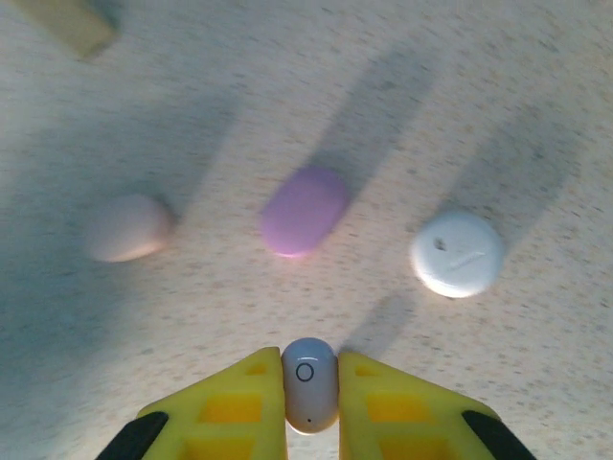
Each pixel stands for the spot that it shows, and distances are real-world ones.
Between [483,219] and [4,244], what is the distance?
0.35 meters

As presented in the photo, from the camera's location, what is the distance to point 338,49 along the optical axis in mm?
261

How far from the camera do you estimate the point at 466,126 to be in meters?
0.23

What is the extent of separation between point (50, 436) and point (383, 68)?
348 mm

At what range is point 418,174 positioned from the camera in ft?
0.78

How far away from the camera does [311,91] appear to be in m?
0.26

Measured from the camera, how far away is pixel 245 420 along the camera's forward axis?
7.3 cm

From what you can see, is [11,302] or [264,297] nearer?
[264,297]

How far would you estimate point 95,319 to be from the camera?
27.1 cm

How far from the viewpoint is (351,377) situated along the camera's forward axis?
76 mm

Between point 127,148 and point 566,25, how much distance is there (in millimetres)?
311

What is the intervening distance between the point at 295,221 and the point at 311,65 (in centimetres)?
11.9

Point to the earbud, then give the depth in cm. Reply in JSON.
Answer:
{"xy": [308, 383], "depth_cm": 8.5}

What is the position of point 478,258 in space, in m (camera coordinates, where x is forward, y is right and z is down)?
(0.203, 0.093, 0.013)

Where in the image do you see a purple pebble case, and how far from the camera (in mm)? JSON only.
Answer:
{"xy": [305, 211], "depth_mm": 223}

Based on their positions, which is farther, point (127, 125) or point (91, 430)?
point (127, 125)

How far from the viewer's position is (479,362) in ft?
0.70

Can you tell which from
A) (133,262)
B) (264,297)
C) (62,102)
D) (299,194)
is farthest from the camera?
(62,102)

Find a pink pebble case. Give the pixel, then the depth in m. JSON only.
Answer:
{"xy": [129, 228], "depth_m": 0.247}

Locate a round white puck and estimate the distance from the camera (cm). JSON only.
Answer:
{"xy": [458, 253], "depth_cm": 20.5}

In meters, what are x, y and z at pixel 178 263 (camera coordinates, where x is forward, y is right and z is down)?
(0.263, -0.091, 0.021)
